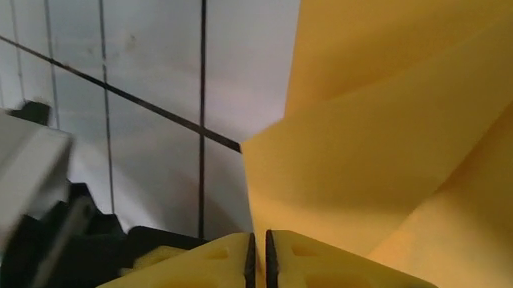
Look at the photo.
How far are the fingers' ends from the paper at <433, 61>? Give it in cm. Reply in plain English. 6.0 cm.
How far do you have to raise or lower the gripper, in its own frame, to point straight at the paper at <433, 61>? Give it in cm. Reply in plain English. It's 4.0 cm up.
